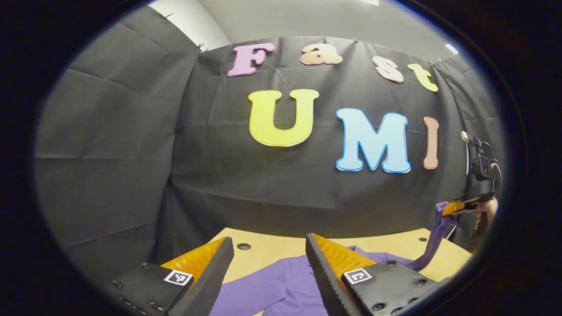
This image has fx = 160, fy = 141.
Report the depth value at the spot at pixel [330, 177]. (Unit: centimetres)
68.6
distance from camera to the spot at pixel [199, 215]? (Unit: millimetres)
757
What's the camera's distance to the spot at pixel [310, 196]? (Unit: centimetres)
68.8
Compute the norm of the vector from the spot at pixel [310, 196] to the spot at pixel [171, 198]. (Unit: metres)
0.831
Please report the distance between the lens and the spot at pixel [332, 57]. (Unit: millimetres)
783
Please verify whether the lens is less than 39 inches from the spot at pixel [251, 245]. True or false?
True.
